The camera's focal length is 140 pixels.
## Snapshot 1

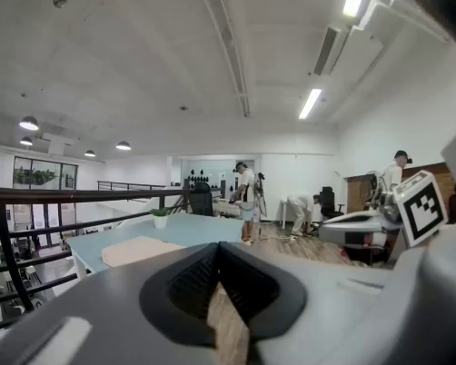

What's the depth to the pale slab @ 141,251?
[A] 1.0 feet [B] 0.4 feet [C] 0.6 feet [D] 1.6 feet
[D]
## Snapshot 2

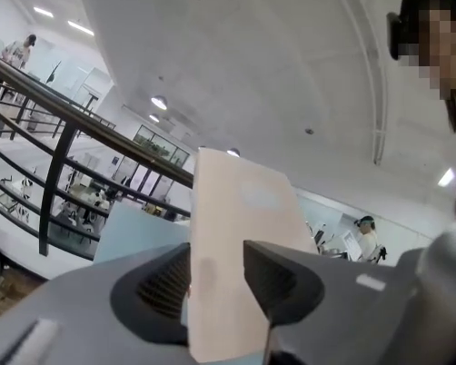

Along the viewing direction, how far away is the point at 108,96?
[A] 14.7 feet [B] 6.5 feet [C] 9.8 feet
[C]
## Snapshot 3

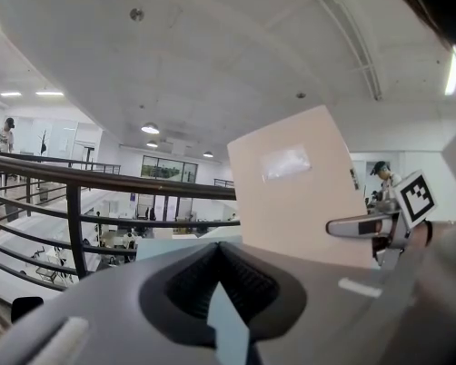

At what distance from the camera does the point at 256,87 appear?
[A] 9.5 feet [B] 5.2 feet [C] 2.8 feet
[A]
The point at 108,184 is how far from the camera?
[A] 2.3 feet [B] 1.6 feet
[B]
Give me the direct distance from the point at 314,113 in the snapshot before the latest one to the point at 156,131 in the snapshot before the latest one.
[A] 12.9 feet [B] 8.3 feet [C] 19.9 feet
[C]
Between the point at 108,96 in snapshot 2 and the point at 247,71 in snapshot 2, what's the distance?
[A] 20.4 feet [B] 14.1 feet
[B]
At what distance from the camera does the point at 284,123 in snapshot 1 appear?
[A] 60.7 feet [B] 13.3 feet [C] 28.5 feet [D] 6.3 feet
[B]
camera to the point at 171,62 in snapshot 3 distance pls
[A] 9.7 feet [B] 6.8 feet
[B]
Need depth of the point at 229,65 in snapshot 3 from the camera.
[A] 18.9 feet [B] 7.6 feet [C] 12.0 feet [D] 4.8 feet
[B]
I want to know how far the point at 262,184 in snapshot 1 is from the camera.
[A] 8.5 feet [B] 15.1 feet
[A]
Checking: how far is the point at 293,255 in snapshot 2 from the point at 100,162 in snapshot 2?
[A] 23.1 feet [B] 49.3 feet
[A]
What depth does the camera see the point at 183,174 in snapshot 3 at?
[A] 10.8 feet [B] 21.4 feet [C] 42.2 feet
[B]
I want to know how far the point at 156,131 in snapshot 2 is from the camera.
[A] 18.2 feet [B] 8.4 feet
[A]
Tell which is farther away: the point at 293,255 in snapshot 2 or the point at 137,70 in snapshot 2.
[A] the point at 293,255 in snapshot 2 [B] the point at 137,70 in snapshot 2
[B]
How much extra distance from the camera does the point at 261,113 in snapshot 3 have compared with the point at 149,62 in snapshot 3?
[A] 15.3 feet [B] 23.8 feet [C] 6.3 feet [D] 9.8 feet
[C]
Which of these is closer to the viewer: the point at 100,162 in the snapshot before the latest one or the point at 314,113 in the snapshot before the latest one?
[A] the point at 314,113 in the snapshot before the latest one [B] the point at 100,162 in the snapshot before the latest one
[A]
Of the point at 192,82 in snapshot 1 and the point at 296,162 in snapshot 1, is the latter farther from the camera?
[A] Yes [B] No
[A]
